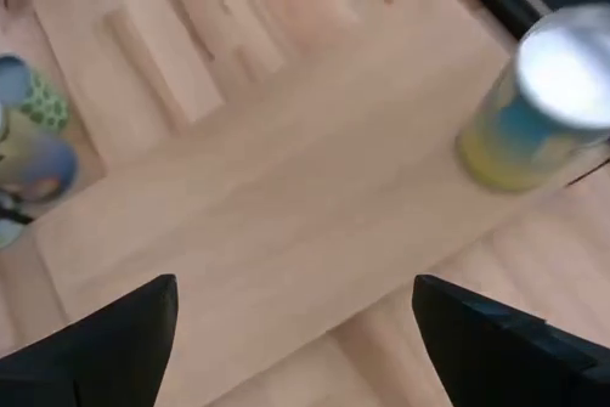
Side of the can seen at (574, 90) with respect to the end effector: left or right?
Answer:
Right
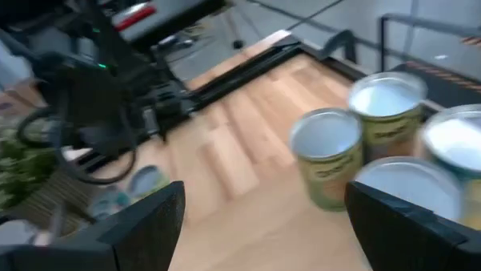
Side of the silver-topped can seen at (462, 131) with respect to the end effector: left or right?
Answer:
Right
